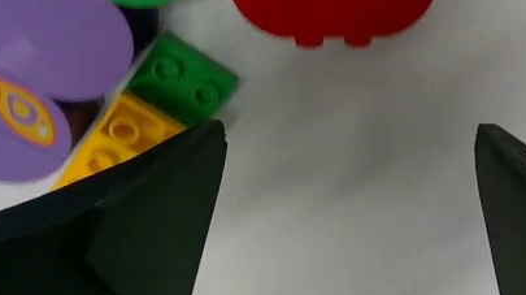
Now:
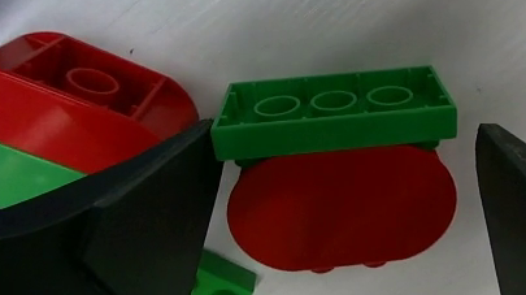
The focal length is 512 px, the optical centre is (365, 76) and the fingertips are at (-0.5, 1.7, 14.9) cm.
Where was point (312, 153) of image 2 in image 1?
out of view
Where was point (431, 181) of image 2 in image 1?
out of view
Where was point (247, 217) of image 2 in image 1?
out of view
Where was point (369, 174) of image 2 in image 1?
out of view
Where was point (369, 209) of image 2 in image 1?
out of view
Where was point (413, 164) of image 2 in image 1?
out of view
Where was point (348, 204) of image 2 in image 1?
out of view
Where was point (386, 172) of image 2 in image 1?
out of view
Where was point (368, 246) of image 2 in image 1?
[353, 19]
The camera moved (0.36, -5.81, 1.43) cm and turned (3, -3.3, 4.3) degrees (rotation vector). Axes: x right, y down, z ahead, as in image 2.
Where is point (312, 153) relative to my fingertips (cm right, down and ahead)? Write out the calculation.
In image 1: out of view, so can't triangulate
Depth ≈ 13.3 cm
Right of the camera = (x − centre x) × depth ÷ focal length = (312 − 365) × 13.3 ÷ 512 = -1.4 cm
Down from the camera = (y − centre y) × depth ÷ focal length = (153 − 76) × 13.3 ÷ 512 = 2.0 cm
Offset = (right, down, depth) − fingertips = (-1.4, 2.0, 13.3) − (-0.5, 1.7, 14.9) = (-0.9, 0.3, -1.6) cm
Between the fingers? maybe
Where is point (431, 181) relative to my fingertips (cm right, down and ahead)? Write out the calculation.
In image 1: out of view, so can't triangulate
Depth ≈ 14.0 cm
Right of the camera = (x − centre x) × depth ÷ focal length = (431 − 365) × 14.0 ÷ 512 = 1.8 cm
Down from the camera = (y − centre y) × depth ÷ focal length = (181 − 76) × 14.0 ÷ 512 = 2.9 cm
Offset = (right, down, depth) − fingertips = (1.8, 2.9, 14.0) − (-0.5, 1.7, 14.9) = (2.3, 1.2, -0.9) cm
Between the fingers? maybe
